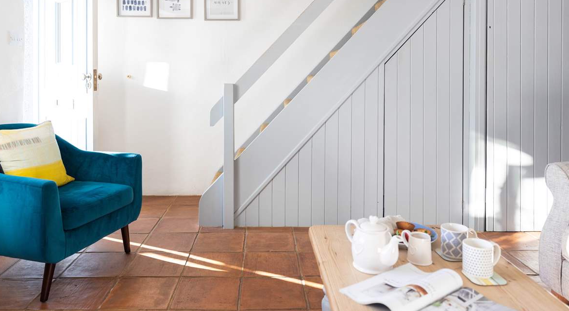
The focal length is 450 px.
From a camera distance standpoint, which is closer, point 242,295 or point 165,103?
point 242,295

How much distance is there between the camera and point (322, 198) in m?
3.15

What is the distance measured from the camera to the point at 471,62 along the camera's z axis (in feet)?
9.97

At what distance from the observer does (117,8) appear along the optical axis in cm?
399

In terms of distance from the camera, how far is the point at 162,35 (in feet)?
13.2

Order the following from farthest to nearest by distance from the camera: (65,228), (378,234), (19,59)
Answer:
(19,59)
(65,228)
(378,234)

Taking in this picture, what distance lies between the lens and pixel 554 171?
6.51 feet

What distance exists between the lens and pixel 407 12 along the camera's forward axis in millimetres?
3035

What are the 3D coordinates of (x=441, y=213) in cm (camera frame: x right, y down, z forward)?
(108, 40, 312)

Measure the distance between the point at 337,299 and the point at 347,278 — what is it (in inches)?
5.5

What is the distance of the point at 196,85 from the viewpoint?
408cm

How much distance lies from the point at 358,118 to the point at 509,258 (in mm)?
1263

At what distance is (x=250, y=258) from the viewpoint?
8.40ft

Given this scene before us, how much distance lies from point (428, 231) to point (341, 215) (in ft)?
5.01

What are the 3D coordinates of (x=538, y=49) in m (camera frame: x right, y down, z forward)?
(1.68, -0.70, 2.98)

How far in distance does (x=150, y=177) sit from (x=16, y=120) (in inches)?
60.9

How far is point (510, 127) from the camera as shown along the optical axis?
302 centimetres

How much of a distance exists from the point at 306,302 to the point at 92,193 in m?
1.18

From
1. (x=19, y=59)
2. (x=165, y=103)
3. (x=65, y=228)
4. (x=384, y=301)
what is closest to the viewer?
(x=384, y=301)

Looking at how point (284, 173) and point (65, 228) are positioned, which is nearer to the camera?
point (65, 228)

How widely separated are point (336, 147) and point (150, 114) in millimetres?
1886

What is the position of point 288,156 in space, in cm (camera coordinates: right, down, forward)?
(3, 0, 312)

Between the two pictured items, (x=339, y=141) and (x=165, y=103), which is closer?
(x=339, y=141)
